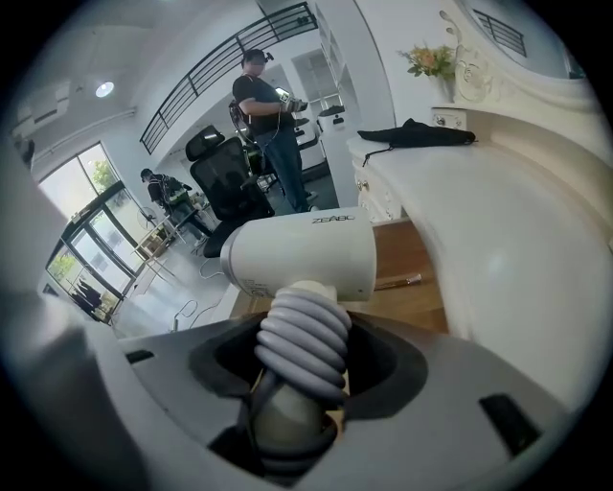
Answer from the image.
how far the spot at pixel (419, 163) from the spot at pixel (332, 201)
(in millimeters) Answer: 1513 millimetres
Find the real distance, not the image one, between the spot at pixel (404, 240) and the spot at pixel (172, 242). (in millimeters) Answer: 5154 millimetres
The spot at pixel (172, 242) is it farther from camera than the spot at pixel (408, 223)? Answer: Yep
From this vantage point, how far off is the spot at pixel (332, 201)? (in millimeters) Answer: 1629 millimetres
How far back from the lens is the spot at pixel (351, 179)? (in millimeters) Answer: 1120 millimetres
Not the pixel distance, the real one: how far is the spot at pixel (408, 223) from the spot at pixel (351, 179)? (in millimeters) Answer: 1100 millimetres
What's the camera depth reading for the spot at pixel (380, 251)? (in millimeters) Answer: 197 millimetres
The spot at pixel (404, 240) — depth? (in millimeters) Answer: 179 millimetres
